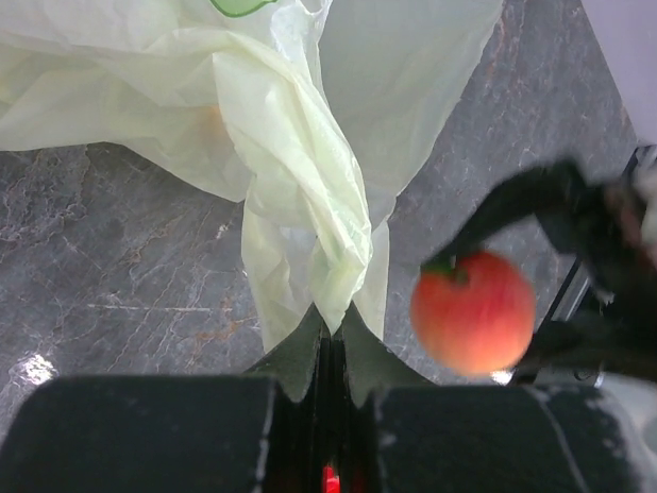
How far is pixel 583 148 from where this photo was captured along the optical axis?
21.94 inches

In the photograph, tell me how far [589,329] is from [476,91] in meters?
0.31

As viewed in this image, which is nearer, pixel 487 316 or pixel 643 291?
pixel 643 291

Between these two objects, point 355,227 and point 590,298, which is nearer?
point 355,227

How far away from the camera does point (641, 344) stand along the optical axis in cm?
19.4

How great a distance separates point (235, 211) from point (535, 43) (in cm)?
43.7

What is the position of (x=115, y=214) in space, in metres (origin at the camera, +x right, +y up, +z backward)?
(-0.138, 0.021, -0.271)

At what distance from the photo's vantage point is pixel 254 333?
1.044 feet

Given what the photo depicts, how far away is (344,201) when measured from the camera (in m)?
0.13

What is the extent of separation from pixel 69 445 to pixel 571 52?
67.5cm

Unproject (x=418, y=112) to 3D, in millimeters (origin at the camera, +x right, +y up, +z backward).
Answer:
(88, 132, -407)

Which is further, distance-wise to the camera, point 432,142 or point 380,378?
point 432,142

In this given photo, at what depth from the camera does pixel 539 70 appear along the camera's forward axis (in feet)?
1.67

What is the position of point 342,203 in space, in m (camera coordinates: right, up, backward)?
(0.004, 0.013, -0.127)

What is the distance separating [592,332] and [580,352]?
1.6cm

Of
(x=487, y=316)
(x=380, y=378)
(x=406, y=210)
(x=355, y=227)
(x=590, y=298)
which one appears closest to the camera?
(x=380, y=378)

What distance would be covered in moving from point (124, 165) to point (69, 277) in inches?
3.11

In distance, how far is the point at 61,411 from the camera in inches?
1.33

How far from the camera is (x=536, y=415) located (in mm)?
33

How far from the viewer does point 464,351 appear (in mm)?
230

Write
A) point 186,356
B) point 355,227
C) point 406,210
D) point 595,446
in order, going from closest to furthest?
point 595,446 < point 355,227 < point 186,356 < point 406,210

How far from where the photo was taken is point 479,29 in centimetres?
45.0

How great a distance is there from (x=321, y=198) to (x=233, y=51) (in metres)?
0.06
